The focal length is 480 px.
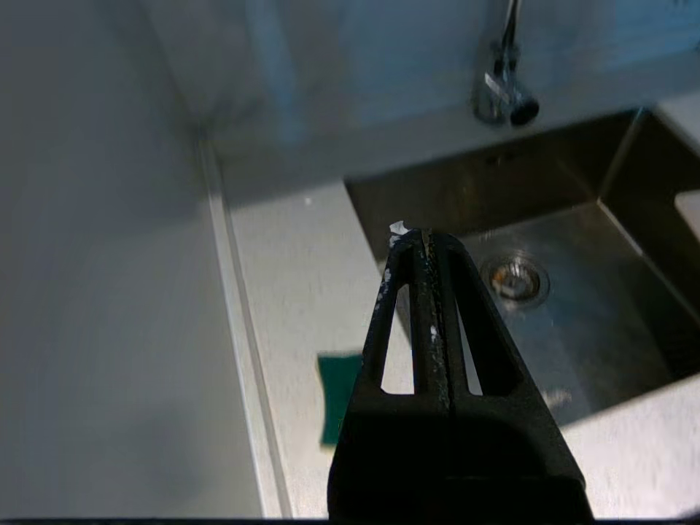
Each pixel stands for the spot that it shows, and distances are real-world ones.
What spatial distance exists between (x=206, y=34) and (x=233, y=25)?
35 millimetres

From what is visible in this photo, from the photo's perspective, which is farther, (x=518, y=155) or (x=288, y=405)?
(x=518, y=155)

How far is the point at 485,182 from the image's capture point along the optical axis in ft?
2.46

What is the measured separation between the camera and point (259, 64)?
25.30 inches

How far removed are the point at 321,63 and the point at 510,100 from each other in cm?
27.3

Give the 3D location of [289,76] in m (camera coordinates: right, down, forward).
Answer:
(-0.081, -0.256, 0.664)

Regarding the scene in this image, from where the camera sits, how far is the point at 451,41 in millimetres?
685

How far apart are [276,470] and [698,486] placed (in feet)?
1.23

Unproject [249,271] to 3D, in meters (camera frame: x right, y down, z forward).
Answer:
(-0.119, 0.011, 0.582)

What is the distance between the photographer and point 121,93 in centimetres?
38.6

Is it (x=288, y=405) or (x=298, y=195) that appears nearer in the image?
(x=288, y=405)

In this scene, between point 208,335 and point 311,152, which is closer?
point 208,335

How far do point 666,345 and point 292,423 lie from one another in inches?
23.32

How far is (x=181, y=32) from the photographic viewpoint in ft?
1.95

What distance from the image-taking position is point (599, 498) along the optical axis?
0.40 metres

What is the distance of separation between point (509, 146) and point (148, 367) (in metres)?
0.61

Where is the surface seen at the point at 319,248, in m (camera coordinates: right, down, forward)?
(-0.037, -0.018, 0.601)

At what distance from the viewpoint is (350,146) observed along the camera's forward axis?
2.376 feet

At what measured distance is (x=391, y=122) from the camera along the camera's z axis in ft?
2.46

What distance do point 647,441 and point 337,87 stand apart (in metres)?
0.58

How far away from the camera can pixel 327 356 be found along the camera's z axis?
1.674ft
